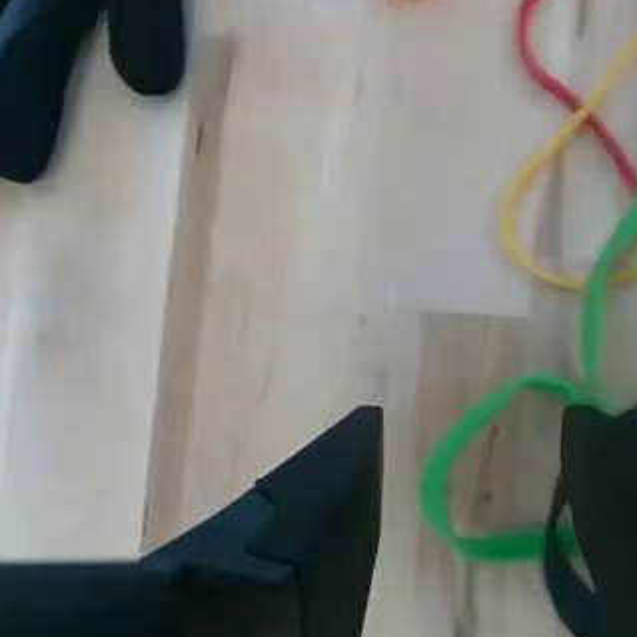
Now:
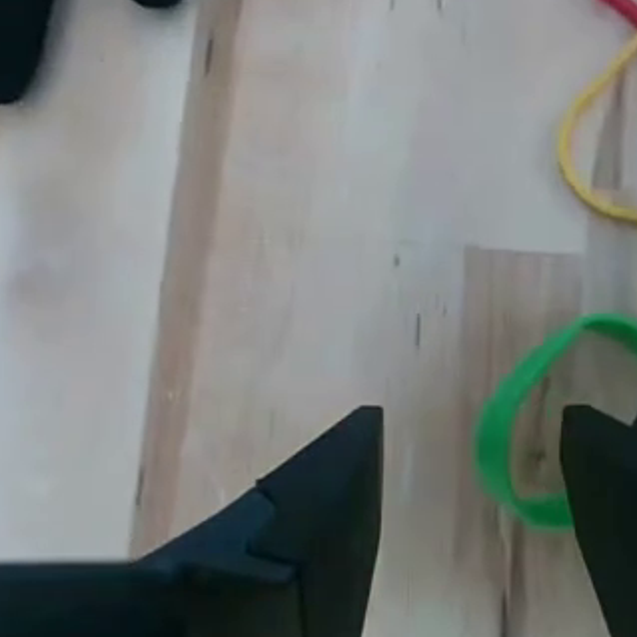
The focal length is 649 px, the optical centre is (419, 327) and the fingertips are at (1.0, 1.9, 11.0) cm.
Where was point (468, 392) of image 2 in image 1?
[421, 443]
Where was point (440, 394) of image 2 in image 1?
[400, 441]
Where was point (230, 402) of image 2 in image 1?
[221, 447]
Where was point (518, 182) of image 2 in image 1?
[468, 252]
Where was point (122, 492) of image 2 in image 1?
[131, 522]
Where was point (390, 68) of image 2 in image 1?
[358, 150]
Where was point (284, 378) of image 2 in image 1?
[268, 424]
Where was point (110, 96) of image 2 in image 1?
[115, 176]
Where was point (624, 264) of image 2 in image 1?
[561, 328]
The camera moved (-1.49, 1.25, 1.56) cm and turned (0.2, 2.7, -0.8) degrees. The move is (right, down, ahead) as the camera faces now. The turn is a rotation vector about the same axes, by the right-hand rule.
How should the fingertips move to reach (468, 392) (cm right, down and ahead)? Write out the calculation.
Match in image 1: (421, 443)
Lens distortion: small
Corrected for the turn = (421, 443) rotated by (-0.2, -2.7, 0.8) degrees = (389, 445)
Shift in x = 389 - 468 = -79 px
Pixels from centre = 389 - 419 = -30 px
Depth = (focal length · move right - pixels from centre · move ahead) / shift = (649 · (-1.49) - (-30) · 1.56) / (-79) = (-967.01 - (-46.8)) / (-79) = -920.21 / (-79) = 11.6 cm
Right of the camera = (x - centre x) · depth / focal length = (468 - 419) · 11.6 / 649 = 0.9 cm
Down from the camera = (y - centre y) · depth / focal length = (392 - 327) · 11.6 / 649 = 1.2 cm
From the fingertips = (right, down, depth) - fingertips = (0.9, 1.2, 11.6) - (1.0, 1.9, 11.0) = (-0.1, -0.7, 0.6) cm
Would closing now pinch that exact spot? maybe
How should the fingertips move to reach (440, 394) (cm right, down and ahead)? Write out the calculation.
Match in image 1: (400, 441)
Lens distortion: small
Corrected for the turn = (400, 441) rotated by (-0.2, -2.7, 0.8) degrees = (368, 443)
Shift in x = 368 - 440 = -72 px
Pixels from centre = 368 - 419 = -51 px
Depth = (focal length · move right - pixels from centre · move ahead) / shift = (649 · (-1.49) - (-51) · 1.56) / (-72) = (-967.01 - (-79.56)) / (-72) = -887.45 / (-72) = 12.3 cm
Right of the camera = (x - centre x) · depth / focal length = (440 - 419) · 12.3 / 649 = 0.4 cm
Down from the camera = (y - centre y) · depth / focal length = (394 - 327) · 12.3 / 649 = 1.3 cm
From the fingertips = (right, down, depth) - fingertips = (0.4, 1.3, 12.3) - (1.0, 1.9, 11.0) = (-0.6, -0.6, 1.3) cm
Would closing now pinch that exact spot? maybe
